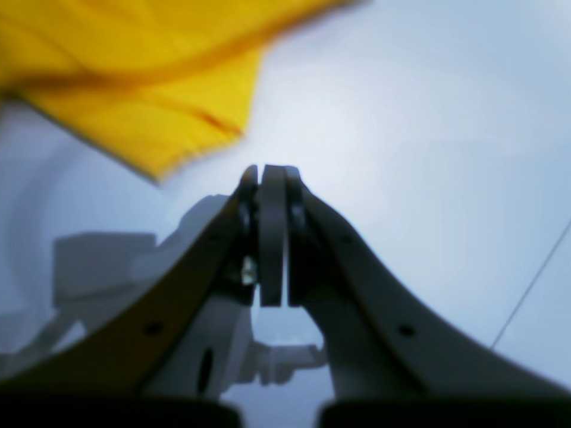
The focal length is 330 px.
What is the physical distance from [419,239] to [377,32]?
0.402ft

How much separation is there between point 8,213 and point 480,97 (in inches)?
10.56

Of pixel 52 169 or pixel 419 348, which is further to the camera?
pixel 52 169

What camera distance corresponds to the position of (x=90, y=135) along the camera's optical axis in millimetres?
161

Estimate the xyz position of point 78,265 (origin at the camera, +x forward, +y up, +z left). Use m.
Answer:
(0.165, -0.026, 0.106)

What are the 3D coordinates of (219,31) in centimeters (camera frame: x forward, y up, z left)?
(17.1, 9.6, 3.5)

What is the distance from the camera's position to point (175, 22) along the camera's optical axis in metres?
0.17

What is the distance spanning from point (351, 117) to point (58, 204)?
0.533ft

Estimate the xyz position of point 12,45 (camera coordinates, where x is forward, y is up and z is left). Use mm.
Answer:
(152, 81, 131)

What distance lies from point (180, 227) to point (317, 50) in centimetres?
12.3

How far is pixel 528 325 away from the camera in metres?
0.20

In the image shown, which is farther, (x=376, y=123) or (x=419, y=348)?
(x=376, y=123)

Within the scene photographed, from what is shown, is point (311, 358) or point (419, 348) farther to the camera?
point (311, 358)

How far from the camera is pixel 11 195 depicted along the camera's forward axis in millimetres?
157

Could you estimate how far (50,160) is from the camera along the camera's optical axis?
0.526ft

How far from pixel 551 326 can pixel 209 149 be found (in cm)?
23.7

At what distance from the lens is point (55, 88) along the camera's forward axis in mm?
158

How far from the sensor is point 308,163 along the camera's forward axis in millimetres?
183

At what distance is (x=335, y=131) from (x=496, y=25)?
122mm

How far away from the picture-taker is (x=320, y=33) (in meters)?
0.18

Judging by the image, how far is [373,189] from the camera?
0.19 meters
